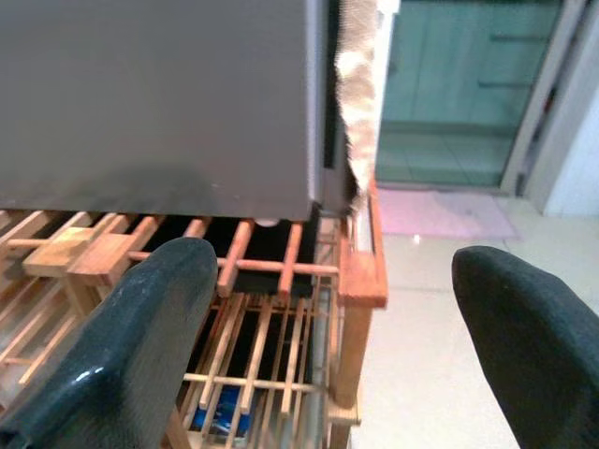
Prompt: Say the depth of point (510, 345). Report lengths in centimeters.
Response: It's roughly 7.6 centimeters from the lens.

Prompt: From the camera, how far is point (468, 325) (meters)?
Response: 0.096 meters or so.

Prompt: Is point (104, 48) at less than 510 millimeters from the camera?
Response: Yep

